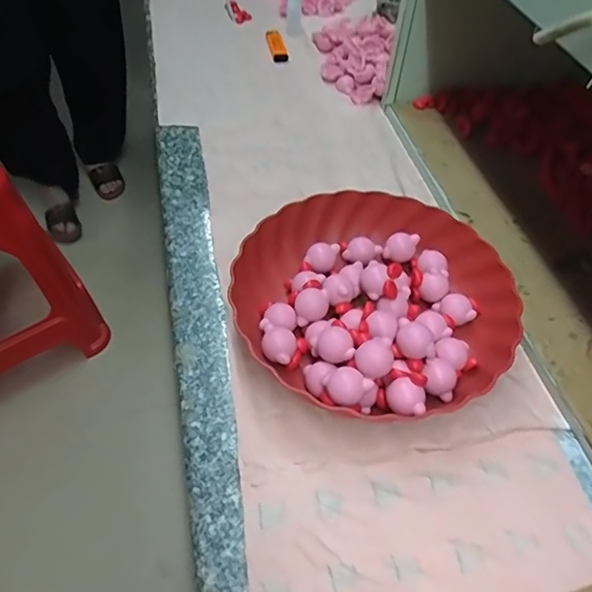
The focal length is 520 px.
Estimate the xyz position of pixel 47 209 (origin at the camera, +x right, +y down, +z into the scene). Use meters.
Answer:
(-0.825, -0.287, 1.727)

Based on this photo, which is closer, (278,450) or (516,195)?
(278,450)

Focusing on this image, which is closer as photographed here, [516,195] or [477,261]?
[477,261]

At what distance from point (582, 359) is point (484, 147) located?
316 mm

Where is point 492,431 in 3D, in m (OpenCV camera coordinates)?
(0.159, 0.110, 0.421)

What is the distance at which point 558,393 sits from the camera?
0.435 meters

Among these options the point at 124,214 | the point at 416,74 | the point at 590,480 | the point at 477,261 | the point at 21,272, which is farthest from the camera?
the point at 124,214

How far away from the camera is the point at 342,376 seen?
0.387 metres

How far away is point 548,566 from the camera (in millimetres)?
358

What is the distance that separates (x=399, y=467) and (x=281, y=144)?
440mm

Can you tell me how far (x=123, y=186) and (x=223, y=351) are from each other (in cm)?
160.1

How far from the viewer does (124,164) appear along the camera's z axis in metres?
1.965

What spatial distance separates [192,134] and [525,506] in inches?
22.16

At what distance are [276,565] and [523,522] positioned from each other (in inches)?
7.13

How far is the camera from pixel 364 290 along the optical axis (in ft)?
1.538

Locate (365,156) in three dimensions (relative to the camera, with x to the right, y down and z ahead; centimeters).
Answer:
(8.7, -17.5, 65.3)

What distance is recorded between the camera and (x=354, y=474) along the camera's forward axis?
1.293 ft

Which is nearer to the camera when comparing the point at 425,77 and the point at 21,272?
the point at 425,77

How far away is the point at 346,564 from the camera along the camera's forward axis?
0.354m

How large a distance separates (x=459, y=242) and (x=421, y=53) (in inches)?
12.09

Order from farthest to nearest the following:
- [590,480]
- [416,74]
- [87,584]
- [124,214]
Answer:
[124,214] → [87,584] → [416,74] → [590,480]

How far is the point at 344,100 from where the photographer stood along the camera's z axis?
0.738 meters

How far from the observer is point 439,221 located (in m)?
0.519
